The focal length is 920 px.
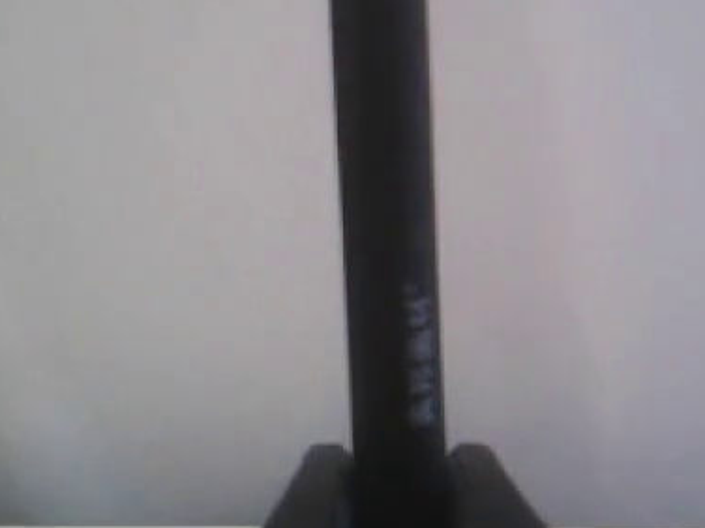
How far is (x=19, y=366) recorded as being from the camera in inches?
36.16

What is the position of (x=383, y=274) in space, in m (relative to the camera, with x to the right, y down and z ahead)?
(0.003, 0.001, 0.098)

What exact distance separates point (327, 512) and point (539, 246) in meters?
0.485

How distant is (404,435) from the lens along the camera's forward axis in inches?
3.88

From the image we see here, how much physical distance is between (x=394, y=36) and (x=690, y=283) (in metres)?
0.474

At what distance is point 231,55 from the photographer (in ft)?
2.062

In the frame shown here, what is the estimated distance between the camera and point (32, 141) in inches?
30.44

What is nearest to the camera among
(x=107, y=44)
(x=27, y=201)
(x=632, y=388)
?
(x=632, y=388)

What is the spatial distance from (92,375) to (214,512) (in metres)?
0.169

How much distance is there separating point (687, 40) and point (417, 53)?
424 mm

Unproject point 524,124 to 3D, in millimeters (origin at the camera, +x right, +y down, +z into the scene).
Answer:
(101, -82, 541)

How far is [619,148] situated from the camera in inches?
20.39

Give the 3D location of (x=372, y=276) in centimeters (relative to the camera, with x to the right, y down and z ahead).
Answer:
(0.2, 0.1, 9.8)

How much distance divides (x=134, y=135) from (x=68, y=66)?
0.241 feet

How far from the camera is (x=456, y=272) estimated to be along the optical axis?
61.0 centimetres

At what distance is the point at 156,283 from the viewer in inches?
30.19

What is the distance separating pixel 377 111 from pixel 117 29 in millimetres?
622

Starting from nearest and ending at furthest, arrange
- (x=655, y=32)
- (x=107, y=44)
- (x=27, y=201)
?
(x=655, y=32), (x=107, y=44), (x=27, y=201)

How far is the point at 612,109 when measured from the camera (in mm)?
511

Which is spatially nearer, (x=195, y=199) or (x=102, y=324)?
(x=195, y=199)

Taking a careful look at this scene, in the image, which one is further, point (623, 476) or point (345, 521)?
point (623, 476)

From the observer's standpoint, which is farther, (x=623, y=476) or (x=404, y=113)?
(x=623, y=476)

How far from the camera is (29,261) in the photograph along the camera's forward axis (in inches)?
33.19
